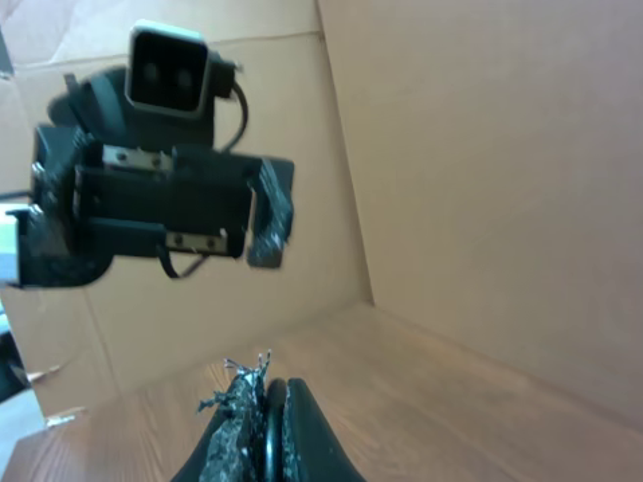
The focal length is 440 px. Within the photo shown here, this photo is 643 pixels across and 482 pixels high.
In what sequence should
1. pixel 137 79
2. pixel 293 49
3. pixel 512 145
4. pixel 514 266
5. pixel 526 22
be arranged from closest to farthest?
pixel 137 79 → pixel 526 22 → pixel 512 145 → pixel 514 266 → pixel 293 49

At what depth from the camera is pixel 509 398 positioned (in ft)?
2.166

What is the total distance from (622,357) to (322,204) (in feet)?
2.161

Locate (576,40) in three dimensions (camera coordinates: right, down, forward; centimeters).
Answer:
(26.6, -21.0, 47.8)

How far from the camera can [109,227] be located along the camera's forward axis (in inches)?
9.38

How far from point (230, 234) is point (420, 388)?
0.557 m

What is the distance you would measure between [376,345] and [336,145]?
18.38 inches

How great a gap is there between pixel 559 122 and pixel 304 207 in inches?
23.78

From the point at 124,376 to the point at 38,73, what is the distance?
636mm

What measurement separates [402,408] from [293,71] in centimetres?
73.1

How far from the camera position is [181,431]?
0.744 m

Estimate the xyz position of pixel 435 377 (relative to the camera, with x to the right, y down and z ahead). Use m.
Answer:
(0.188, 0.229, 0.748)

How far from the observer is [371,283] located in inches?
40.80

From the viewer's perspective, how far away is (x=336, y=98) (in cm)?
102.4

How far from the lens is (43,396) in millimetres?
846

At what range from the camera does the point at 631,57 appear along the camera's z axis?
0.439 meters

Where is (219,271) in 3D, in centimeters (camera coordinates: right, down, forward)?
(-23.3, 7.0, 97.3)

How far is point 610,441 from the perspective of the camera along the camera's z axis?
0.547m

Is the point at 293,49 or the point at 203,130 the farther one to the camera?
the point at 293,49

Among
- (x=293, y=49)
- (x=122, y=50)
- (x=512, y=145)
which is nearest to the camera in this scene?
(x=512, y=145)

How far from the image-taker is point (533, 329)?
64.1 centimetres

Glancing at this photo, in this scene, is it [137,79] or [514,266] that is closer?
[137,79]

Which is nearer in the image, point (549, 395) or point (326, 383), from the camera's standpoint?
point (549, 395)
